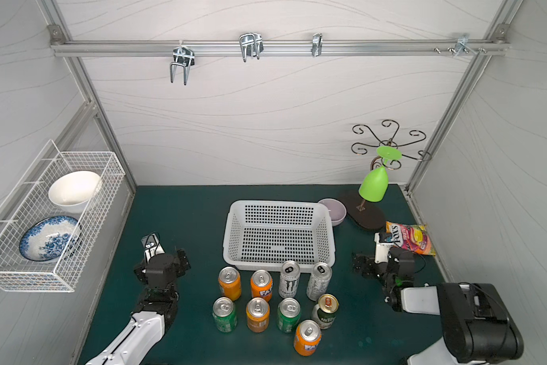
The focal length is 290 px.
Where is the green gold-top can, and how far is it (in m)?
(323, 312), 0.788 m
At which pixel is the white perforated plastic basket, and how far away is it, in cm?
(255, 229), 110.2 cm
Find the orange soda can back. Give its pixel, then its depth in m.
(258, 308), 0.788 m
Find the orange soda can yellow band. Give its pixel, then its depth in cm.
(230, 281), 84.5 cm
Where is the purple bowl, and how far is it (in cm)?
(337, 209), 112.1 cm
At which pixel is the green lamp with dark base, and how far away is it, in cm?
(369, 214), 114.0 cm
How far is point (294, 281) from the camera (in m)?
0.839
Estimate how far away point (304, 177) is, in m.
1.249
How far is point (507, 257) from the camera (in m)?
0.800
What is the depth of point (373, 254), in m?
0.879
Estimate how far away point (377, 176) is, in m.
0.937
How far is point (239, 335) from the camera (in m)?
0.872
